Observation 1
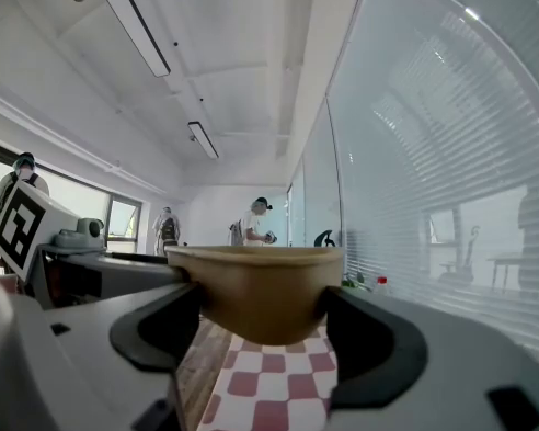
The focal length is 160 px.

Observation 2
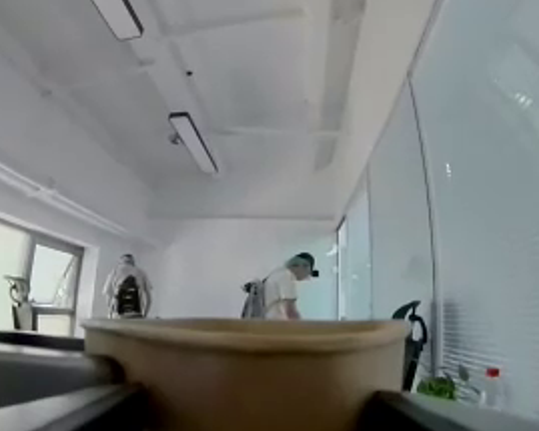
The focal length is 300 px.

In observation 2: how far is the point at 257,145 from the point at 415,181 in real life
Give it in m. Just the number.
3.08
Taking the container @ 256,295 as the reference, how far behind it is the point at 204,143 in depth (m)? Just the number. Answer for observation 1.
2.78
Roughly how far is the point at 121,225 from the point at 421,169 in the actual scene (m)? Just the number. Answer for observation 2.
3.39
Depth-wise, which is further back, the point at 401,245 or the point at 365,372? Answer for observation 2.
point at 401,245
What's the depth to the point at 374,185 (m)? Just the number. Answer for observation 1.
0.73
